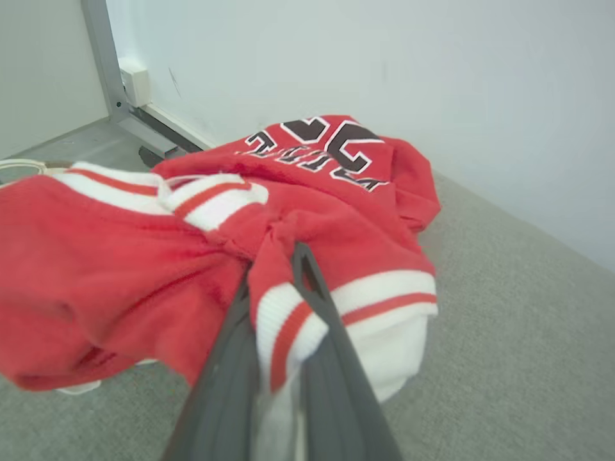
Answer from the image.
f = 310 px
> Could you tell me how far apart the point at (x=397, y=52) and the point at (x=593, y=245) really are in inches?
~13.5 inches
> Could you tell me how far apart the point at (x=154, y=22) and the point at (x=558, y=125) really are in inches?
~28.3 inches
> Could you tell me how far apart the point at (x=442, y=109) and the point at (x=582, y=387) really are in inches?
~13.6 inches
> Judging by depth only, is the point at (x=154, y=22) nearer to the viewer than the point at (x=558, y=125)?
No
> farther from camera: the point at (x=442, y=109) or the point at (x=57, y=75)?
The point at (x=57, y=75)
